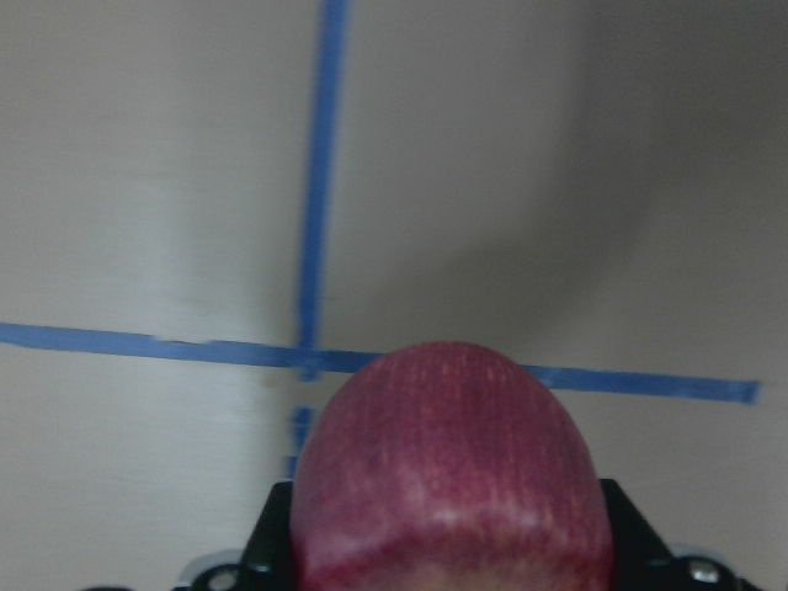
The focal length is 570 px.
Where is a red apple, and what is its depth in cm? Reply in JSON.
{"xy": [447, 479], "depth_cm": 11.8}
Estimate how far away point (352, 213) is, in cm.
21.7
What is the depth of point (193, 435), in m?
0.239
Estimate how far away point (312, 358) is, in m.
0.232
